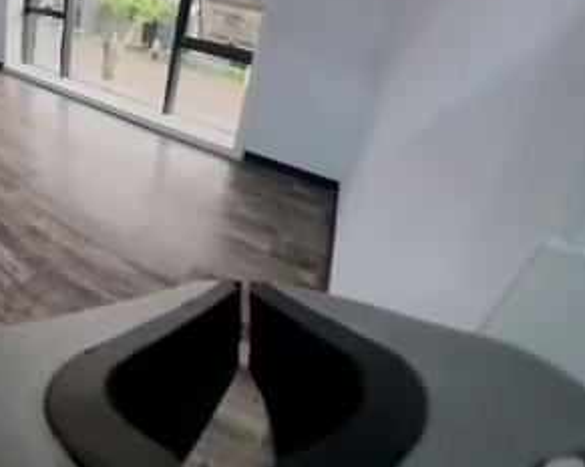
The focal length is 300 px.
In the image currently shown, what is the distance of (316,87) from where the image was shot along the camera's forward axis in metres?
2.292

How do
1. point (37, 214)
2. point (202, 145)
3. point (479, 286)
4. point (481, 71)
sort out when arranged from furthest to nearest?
point (202, 145)
point (37, 214)
point (481, 71)
point (479, 286)

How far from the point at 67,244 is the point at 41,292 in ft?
1.092

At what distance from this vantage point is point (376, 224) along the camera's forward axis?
1219 mm

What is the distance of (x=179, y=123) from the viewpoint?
280.3 cm

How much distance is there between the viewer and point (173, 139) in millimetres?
2687

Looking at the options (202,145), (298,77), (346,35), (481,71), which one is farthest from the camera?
(202,145)

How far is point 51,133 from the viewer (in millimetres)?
2037

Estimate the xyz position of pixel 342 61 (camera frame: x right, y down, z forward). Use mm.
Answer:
(437, -1320, 2137)

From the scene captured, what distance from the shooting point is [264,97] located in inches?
95.26

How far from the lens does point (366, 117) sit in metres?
2.349

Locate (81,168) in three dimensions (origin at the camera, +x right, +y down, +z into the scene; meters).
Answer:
(-1.541, -0.391, 1.889)

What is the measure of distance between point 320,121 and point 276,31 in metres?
0.857

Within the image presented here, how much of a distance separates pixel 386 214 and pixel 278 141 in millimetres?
1723

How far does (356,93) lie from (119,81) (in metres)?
2.658

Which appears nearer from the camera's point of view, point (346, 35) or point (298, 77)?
point (346, 35)

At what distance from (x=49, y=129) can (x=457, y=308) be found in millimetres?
3024

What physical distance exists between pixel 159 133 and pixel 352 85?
1894 millimetres

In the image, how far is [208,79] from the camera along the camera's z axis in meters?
2.672

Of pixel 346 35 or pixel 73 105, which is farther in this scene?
pixel 73 105

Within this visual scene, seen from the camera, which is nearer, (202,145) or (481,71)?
(481,71)

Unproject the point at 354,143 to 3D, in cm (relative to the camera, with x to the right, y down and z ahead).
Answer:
(53.9, -72.7, 248.8)

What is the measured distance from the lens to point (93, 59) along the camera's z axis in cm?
271.2
